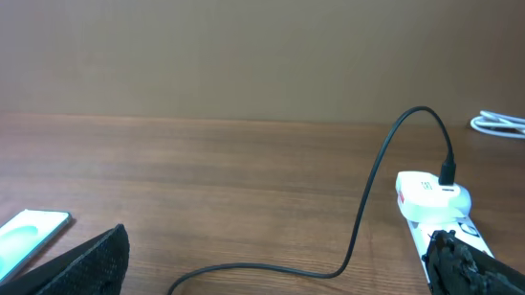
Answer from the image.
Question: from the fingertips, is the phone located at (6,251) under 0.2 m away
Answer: no

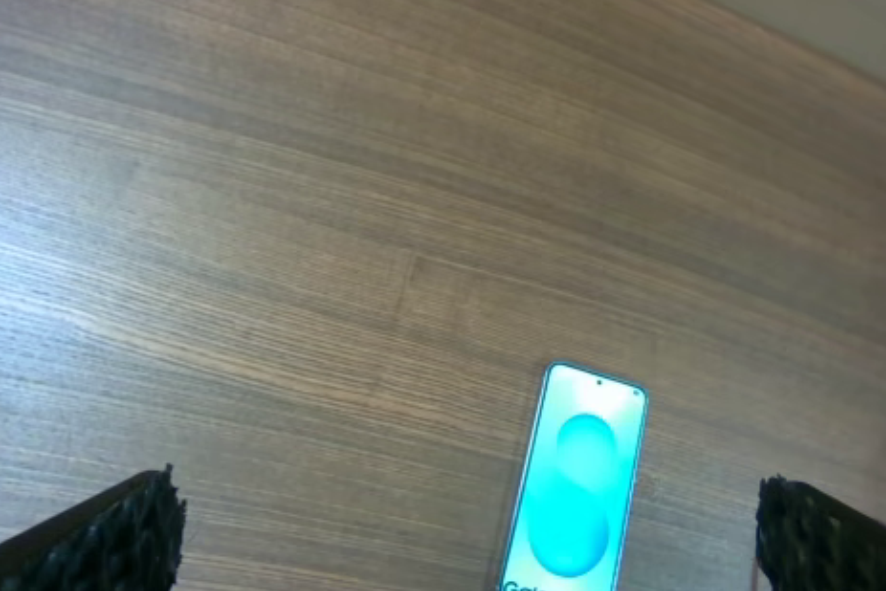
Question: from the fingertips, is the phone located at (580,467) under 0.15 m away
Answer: no

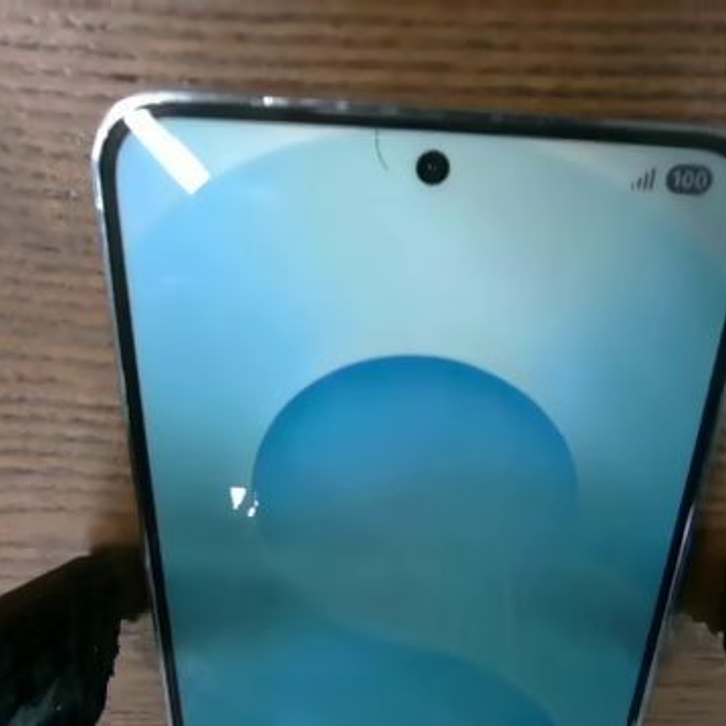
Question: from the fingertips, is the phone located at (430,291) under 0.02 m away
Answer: no

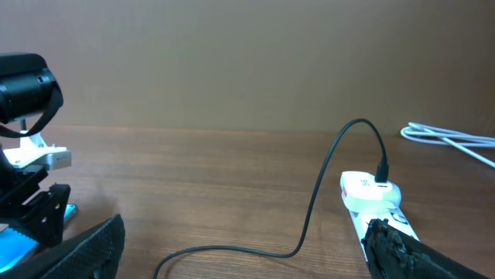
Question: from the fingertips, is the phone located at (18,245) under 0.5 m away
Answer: yes

